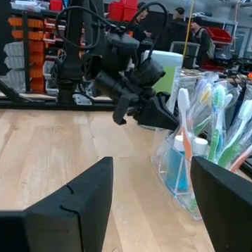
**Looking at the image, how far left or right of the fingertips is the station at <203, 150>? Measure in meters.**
right 0.087 m

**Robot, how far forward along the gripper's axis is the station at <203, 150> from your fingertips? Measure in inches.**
6.9 in

